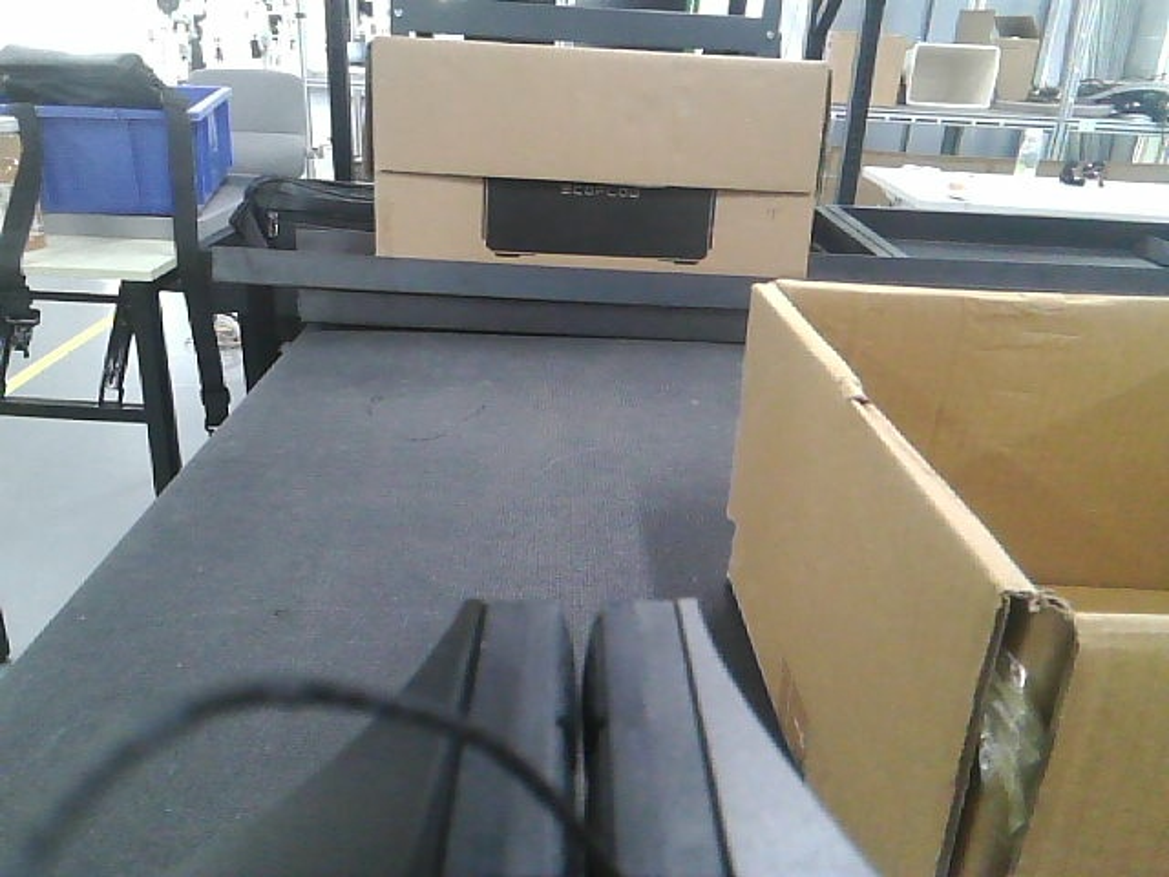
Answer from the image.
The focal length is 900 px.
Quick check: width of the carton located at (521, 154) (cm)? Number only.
22.2

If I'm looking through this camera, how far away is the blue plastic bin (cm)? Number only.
140.7

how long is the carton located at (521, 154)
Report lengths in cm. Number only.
47.0

